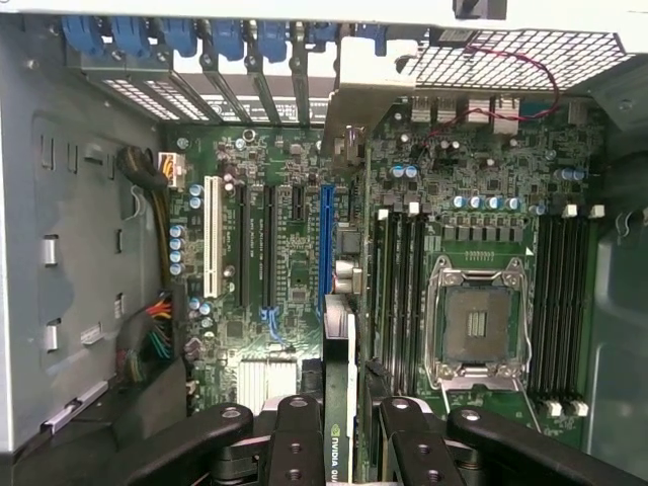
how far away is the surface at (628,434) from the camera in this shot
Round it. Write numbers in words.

twenty-seven centimetres

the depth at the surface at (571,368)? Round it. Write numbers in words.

thirty centimetres

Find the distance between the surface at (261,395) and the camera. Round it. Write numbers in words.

thirty centimetres

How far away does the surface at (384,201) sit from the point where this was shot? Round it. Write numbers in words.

twenty-nine centimetres

